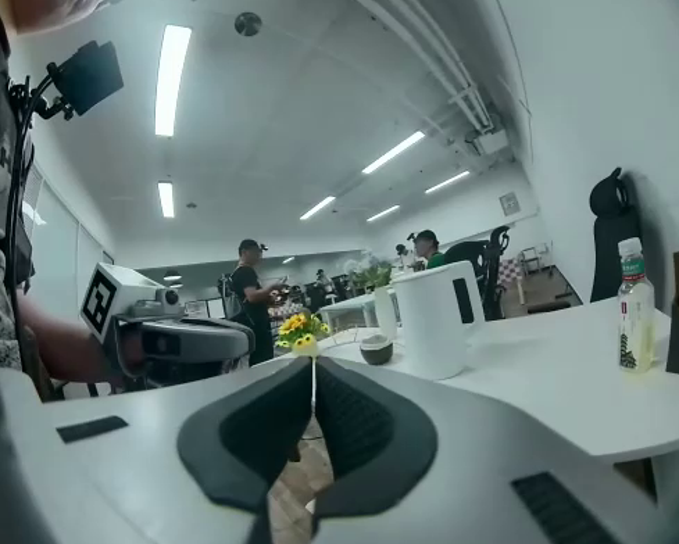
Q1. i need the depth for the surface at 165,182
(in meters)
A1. 2.172

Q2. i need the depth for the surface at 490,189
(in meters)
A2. 4.870

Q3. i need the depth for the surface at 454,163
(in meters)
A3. 4.887

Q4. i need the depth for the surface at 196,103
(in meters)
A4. 1.848

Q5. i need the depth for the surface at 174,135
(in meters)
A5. 2.179

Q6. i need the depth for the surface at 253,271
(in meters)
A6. 1.790

